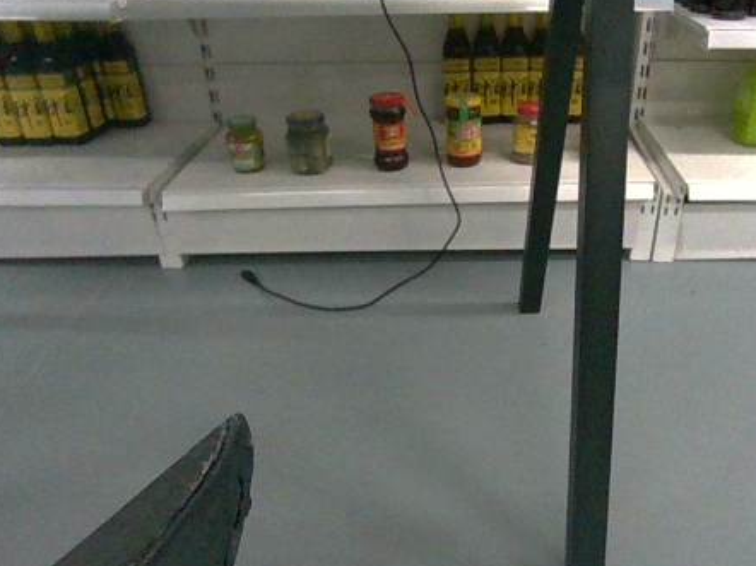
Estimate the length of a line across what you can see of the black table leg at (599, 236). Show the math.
True size ≈ 4.0 cm
Edges: (579, 236), (622, 238)
Apparent size = √((622 - 579)² + (238 - 236)²) = 43 px
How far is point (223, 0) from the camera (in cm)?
110.2
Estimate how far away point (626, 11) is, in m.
0.53
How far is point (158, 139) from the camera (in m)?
1.48
